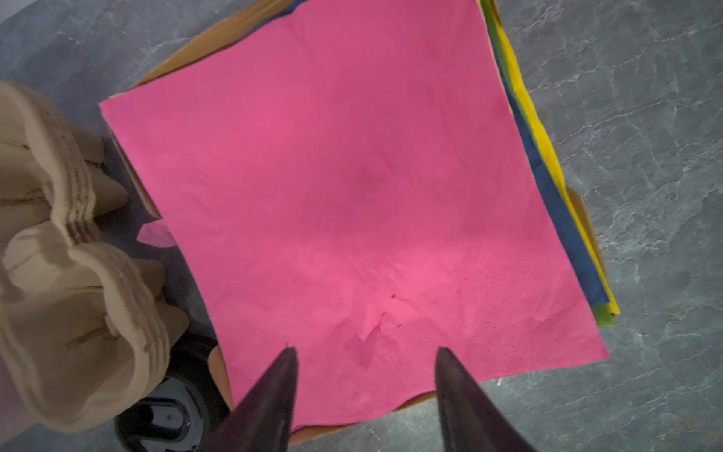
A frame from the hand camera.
fingertips to the pink paper sheet at (327, 157), forward component along the approach axis only? 7.3 cm.
Is the pink paper sheet at (327, 157) found on the right side of the jaws from the camera's view? Write 1 for yes and 0 for no. 0
I'm the arm. In my wrist camera, how far is the pink paper sheet at (327, 157) above or below where I'm pointing? Up 5.5 cm.
